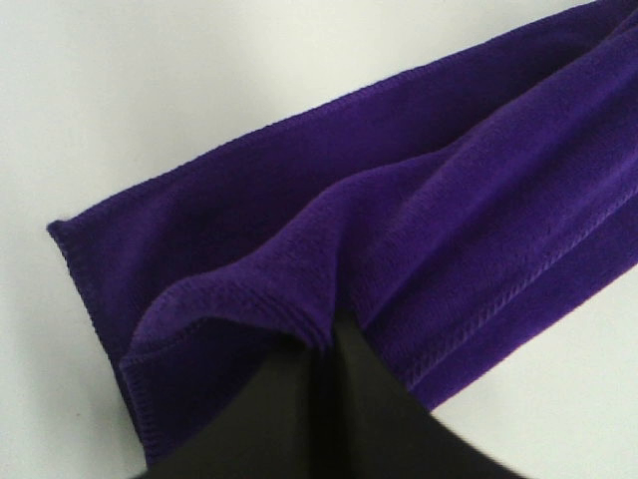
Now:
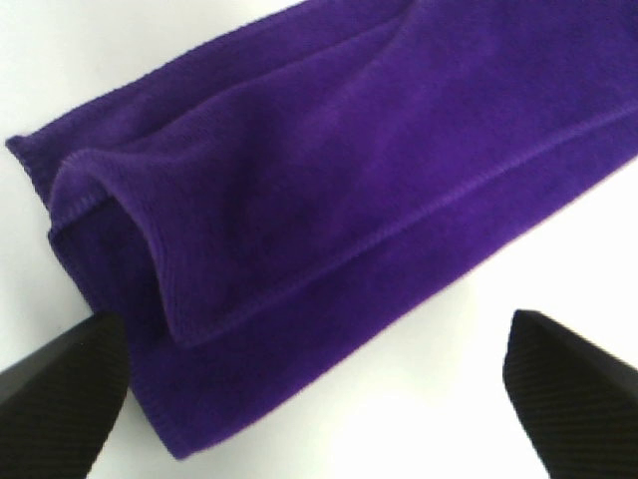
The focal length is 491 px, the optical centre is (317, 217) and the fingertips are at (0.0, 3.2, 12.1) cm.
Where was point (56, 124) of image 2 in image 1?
[94, 210]
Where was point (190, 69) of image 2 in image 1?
[221, 163]
